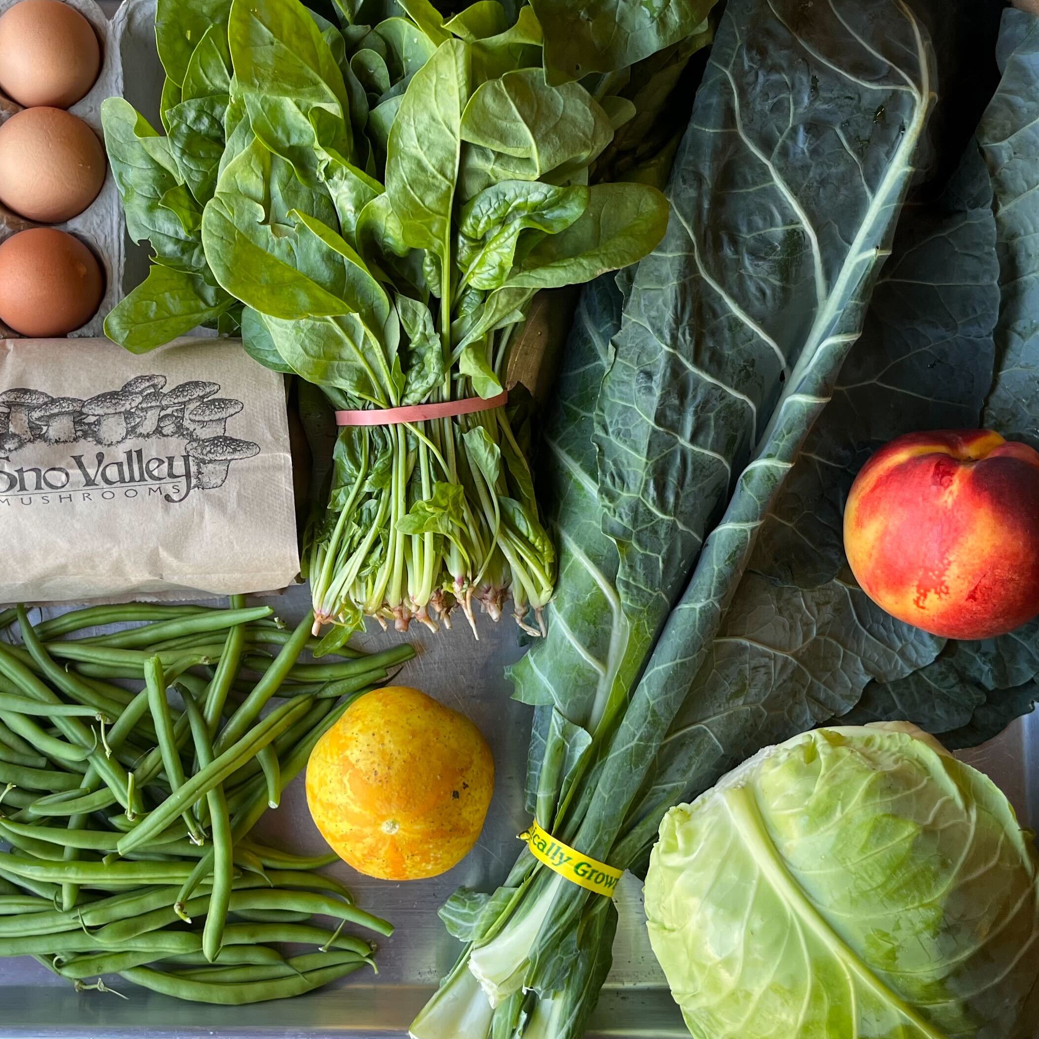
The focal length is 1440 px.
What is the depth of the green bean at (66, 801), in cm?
53.2
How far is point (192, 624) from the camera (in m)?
0.540
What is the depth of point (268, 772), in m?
0.533
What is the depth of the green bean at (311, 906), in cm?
53.0
